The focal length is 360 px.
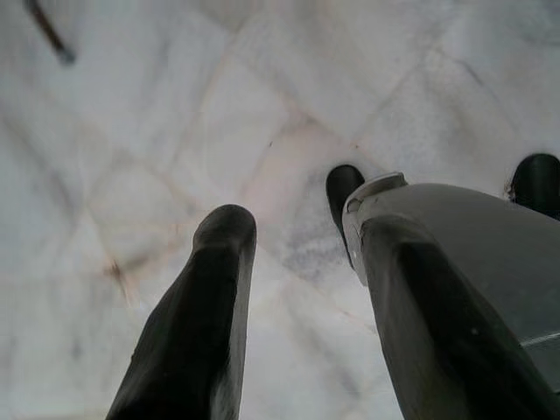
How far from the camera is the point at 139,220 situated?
2.200 ft

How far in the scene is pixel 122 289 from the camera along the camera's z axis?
700mm

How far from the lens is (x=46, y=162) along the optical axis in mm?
680

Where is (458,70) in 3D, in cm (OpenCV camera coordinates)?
(27.7, -22.2, 56.5)

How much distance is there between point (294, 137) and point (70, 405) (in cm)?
76.0

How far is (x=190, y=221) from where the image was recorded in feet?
2.153

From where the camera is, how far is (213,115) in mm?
621

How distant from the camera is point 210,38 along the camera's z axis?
1.975 feet

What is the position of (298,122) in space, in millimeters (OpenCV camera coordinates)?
(24, -148, 605)

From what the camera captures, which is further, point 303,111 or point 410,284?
point 303,111

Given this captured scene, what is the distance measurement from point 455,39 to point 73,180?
0.719m

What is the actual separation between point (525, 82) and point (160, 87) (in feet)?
1.972

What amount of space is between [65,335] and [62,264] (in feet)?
0.518

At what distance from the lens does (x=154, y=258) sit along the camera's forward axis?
679 mm

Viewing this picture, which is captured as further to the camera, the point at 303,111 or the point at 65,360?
the point at 65,360

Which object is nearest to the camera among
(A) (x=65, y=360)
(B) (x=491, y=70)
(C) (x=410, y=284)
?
(C) (x=410, y=284)

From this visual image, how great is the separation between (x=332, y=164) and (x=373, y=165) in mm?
69

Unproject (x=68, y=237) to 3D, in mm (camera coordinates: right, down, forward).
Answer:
(-428, 56, 699)

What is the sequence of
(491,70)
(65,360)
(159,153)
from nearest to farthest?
(491,70) → (159,153) → (65,360)

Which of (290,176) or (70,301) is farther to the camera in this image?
(70,301)

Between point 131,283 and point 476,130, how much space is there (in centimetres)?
68.0

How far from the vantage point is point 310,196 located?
0.620m

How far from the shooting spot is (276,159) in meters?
0.618
